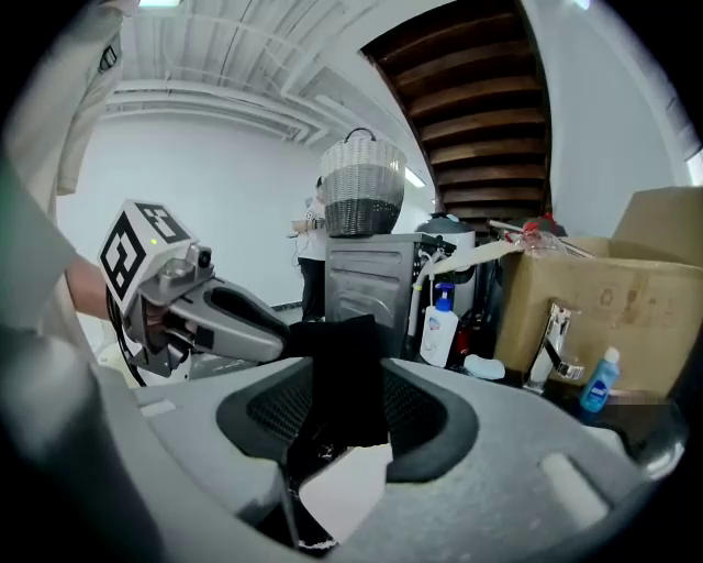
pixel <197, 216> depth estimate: 4 feet
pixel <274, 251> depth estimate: 6 feet
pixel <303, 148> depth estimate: 6 feet
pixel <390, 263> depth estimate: 2 feet
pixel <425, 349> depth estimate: 1 foot
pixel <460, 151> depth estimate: 4 feet
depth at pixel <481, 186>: 5 feet
